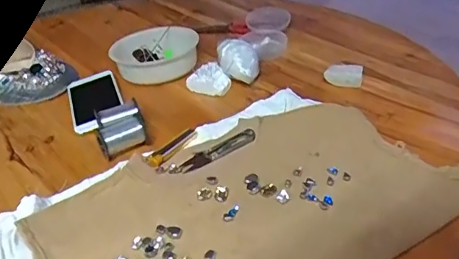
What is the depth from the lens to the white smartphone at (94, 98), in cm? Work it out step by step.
Edges: (70, 112), (121, 95)
Physical size across the view ≈ 8.2 cm
Size in the image = √((121 - 70)² + (112 - 95)²) = 54 px
Focal length ≈ 460 px
Depth = focal length · physical size / size in the image = 460 · 8.2 / 54 = 69.9 cm
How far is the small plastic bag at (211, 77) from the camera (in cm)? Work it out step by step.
Edges: (185, 80), (231, 81)
Physical size across the view ≈ 7.1 cm
Size in the image = √((231 - 185)² + (81 - 80)²) = 46 px
Depth = focal length · physical size / size in the image = 460 · 7.1 / 46 = 71.0 cm
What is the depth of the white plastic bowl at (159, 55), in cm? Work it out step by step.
Edges: (109, 58), (199, 36)
Physical size across the view ≈ 15.8 cm
Size in the image = √((199 - 109)² + (58 - 36)²) = 93 px
Depth = focal length · physical size / size in the image = 460 · 15.8 / 93 = 78.2 cm
